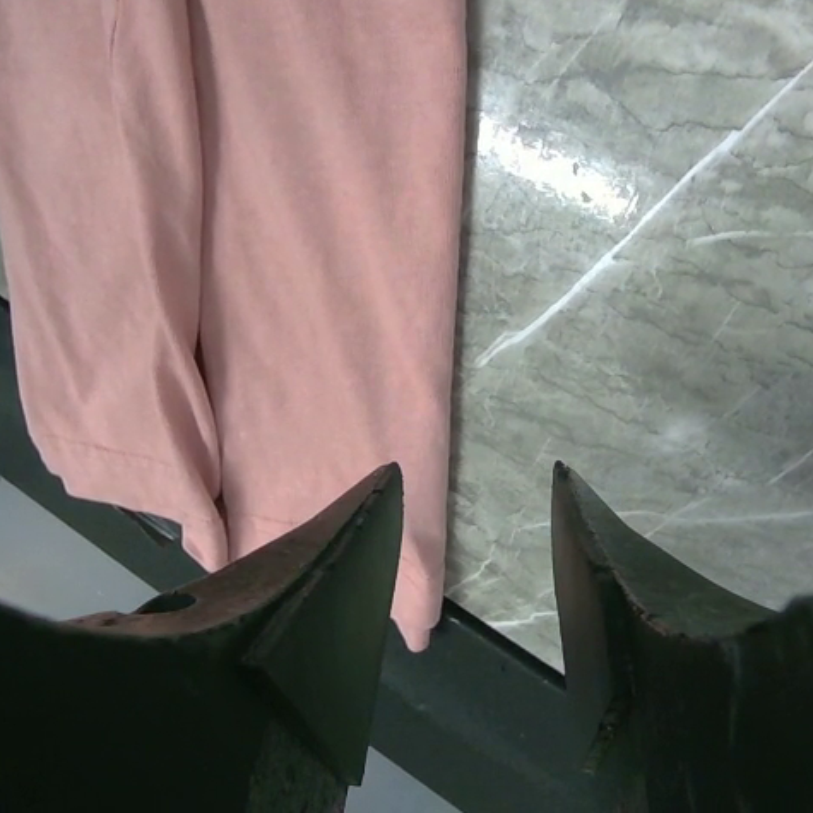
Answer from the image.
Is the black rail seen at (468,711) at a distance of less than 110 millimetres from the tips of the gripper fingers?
no
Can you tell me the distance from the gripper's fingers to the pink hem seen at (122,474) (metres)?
0.236
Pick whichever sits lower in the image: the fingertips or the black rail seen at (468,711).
the black rail seen at (468,711)
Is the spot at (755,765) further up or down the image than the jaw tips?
down
